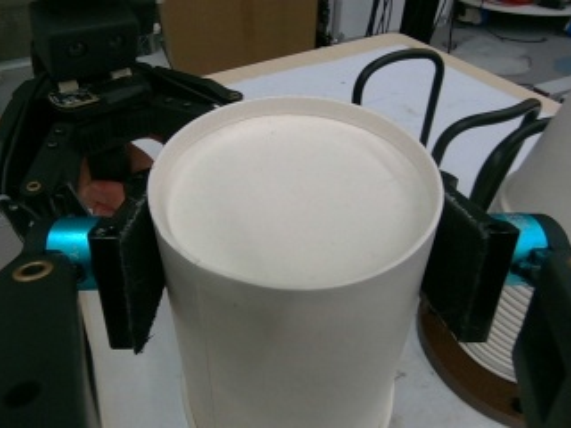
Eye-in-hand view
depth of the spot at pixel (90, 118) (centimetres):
18
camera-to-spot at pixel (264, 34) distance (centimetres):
189
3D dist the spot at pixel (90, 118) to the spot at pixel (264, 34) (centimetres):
191
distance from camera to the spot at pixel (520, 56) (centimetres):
236
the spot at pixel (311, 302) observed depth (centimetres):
7
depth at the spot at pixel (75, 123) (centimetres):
17
